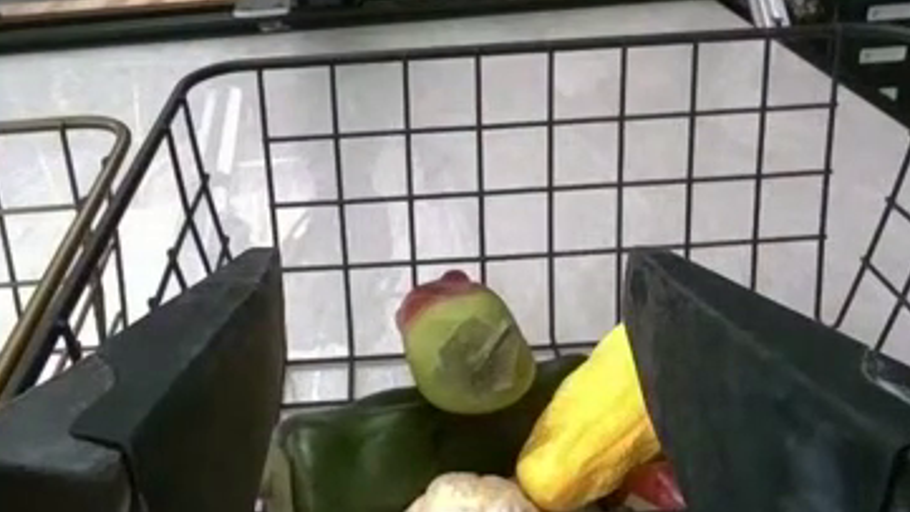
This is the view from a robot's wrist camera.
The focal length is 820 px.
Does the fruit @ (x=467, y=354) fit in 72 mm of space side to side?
Yes.
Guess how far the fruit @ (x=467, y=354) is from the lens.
239 mm.
